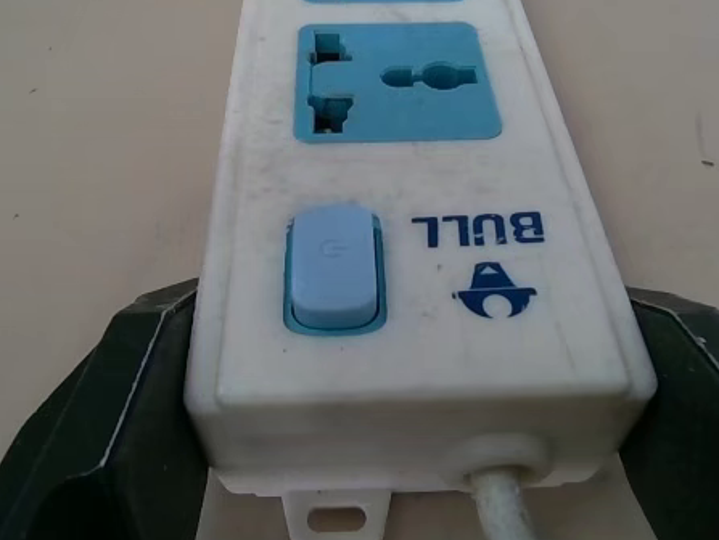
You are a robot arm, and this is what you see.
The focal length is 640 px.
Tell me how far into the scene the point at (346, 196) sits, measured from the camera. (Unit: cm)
8.7 cm
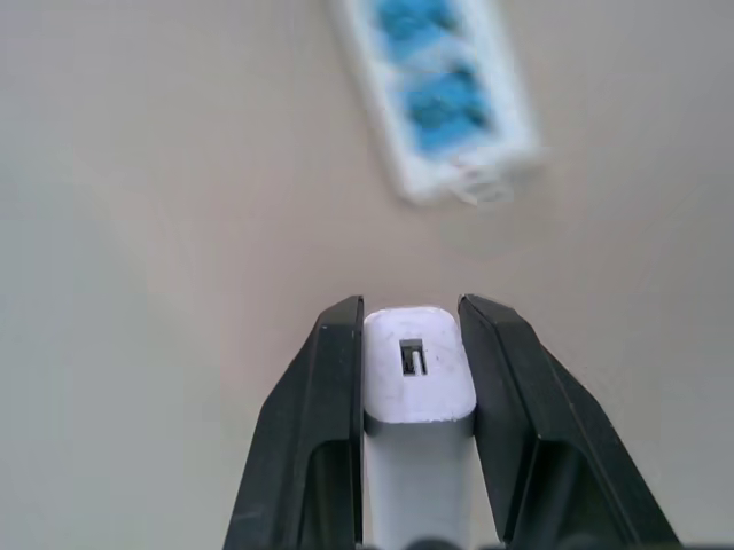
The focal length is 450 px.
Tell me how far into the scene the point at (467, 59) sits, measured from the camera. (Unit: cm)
18.4 cm
